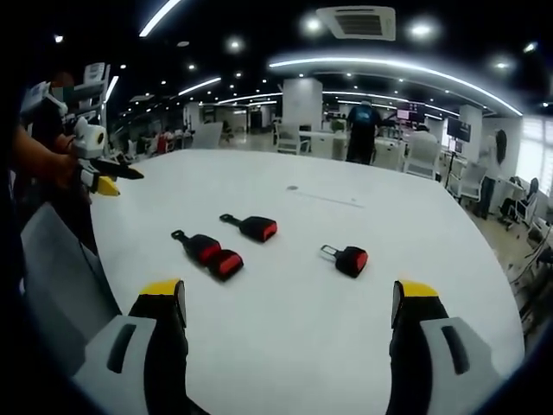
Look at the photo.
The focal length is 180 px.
Is the spot at (305, 164) further back in the scene than the spot at (183, 140)? Answer yes or no.
=> no
Which object has the greater depth, the spot at (250, 204) or the spot at (308, 354)?
=> Probably the spot at (250, 204).
How far is the spot at (305, 164) located from the spot at (183, 140)?
=> I get 4776mm.
Distance, the spot at (250, 204) to the spot at (308, 354)?
=> approx 436mm
Looking at this photo, what's the depth of the spot at (340, 193)?
=> The depth is 629mm.
Along the viewing direction, how far away is the spot at (411, 251)?
=> Its depth is about 324mm.
how far away is the spot at (294, 266) from the camera in this shot
=> The spot at (294, 266) sits about 309mm away.
